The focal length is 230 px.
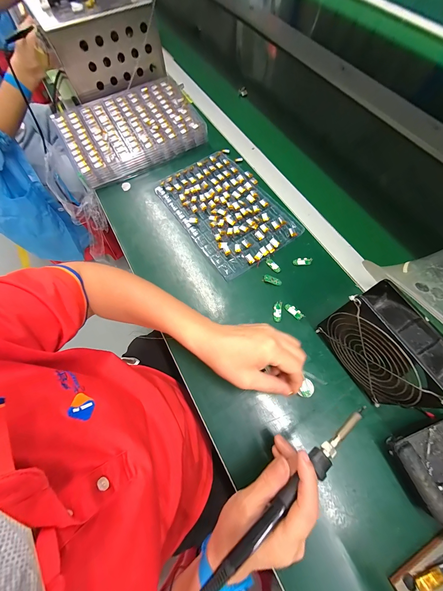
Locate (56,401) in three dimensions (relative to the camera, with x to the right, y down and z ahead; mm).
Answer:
(-160, 103, 225)

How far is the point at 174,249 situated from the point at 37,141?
0.823 m

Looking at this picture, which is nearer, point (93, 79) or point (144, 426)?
point (144, 426)

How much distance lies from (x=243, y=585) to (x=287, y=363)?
8.21 inches

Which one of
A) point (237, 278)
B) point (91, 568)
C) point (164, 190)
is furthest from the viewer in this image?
point (164, 190)

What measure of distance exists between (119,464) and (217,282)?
26.2 cm

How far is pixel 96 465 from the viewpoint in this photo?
227mm

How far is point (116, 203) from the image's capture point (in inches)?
17.71

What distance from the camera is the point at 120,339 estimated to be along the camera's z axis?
0.560m

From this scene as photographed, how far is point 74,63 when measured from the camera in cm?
45.3

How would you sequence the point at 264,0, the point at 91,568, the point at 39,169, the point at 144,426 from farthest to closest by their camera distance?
1. the point at 264,0
2. the point at 39,169
3. the point at 144,426
4. the point at 91,568

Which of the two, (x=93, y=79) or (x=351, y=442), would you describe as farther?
(x=93, y=79)

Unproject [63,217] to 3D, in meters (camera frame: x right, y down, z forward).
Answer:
(-0.601, -0.298, 0.887)

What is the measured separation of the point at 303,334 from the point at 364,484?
0.183m

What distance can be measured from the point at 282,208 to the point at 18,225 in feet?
2.918

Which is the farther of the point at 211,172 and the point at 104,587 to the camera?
the point at 211,172

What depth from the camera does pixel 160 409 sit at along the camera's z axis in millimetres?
364

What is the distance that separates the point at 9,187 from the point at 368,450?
1084 millimetres

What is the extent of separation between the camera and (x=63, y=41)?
1.372ft

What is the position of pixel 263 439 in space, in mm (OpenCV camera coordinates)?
(52, 180, 292)

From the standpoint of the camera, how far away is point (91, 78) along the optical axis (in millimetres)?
475

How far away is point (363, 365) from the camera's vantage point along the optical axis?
0.283 meters

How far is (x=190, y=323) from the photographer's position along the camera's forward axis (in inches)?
10.65
